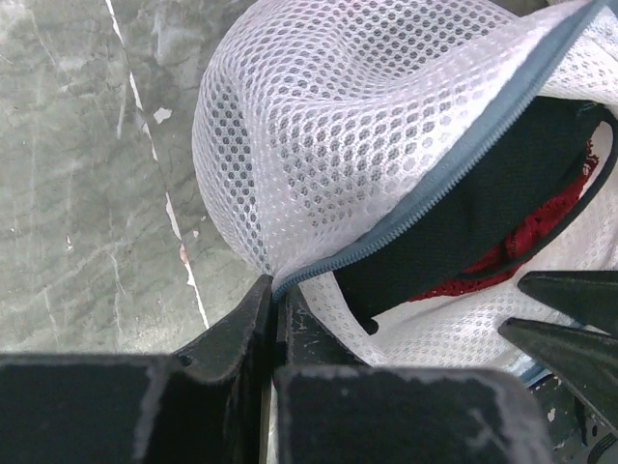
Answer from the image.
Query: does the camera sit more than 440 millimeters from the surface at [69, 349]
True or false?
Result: false
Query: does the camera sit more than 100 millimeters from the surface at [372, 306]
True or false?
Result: true
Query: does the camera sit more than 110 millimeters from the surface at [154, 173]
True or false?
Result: true
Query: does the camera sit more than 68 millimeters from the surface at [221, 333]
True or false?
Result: true
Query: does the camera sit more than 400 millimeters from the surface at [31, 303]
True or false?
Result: false
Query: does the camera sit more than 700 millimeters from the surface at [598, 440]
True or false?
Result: false
